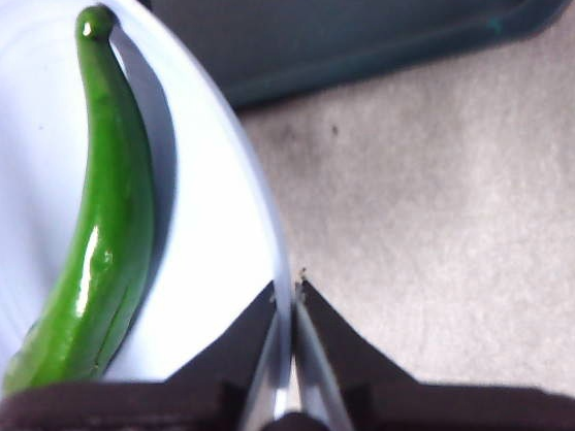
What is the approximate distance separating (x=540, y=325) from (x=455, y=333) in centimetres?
3.5

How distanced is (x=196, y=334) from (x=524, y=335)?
13.6 centimetres

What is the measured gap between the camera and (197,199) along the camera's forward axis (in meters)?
0.148

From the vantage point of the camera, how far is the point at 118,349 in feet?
0.594

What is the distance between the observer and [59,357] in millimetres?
159

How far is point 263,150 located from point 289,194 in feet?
0.095

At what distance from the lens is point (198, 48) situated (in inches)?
10.47

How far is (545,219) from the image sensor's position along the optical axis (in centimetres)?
18.8

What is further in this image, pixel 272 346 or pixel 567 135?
pixel 567 135

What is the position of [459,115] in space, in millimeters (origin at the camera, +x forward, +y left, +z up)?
(200, -74, 43)

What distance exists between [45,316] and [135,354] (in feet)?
0.113

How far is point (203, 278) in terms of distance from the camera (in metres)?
0.154

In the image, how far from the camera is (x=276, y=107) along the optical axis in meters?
0.246

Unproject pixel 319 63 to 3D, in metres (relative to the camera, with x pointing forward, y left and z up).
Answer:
(0.226, -0.016, 0.075)

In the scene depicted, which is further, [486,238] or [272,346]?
[486,238]

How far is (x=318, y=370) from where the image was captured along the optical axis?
0.091 metres
